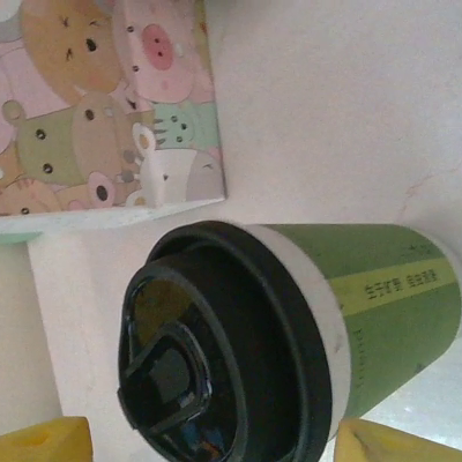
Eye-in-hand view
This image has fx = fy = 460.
Prompt: if the gripper shifts left, is it moving away from the cup?
Response: yes

Prompt: So, is the black lid within 20mm of the straight line the gripper's pointing along?
Response: yes

